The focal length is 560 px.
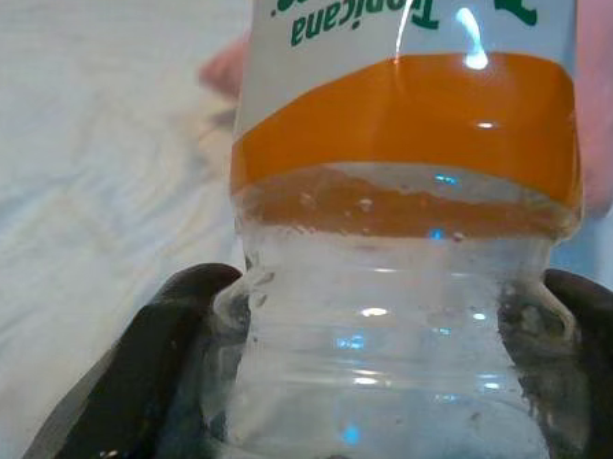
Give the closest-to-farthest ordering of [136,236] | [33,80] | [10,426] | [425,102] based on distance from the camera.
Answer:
[425,102] → [10,426] → [136,236] → [33,80]

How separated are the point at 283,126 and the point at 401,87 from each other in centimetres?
1.6

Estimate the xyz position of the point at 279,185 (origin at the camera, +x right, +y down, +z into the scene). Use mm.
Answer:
(-3, -6, 74)

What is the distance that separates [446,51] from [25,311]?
11.40 inches

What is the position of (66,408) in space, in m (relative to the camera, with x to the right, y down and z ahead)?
(-0.026, 0.020, 0.062)

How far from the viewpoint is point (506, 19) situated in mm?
68

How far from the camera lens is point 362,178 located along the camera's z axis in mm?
67

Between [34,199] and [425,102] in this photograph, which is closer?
[425,102]

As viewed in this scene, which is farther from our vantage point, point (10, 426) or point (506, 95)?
point (10, 426)

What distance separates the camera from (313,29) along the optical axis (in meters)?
0.073

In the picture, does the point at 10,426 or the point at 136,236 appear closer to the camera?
the point at 10,426

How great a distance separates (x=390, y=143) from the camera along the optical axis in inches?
2.58

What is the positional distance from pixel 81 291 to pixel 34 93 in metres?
0.234

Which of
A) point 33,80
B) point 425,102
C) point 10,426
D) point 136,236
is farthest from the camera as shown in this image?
point 33,80

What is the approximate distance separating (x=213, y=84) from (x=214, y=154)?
2.63 inches

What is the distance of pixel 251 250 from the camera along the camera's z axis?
0.267 ft

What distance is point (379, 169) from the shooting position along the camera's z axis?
0.066 metres

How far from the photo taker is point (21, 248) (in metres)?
0.326

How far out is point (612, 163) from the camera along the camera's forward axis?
27.7cm

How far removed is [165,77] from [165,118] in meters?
0.072

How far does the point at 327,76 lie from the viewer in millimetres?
70

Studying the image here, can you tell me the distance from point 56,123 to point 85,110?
26 mm

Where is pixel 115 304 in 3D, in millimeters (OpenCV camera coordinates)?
(-102, 41, 302)
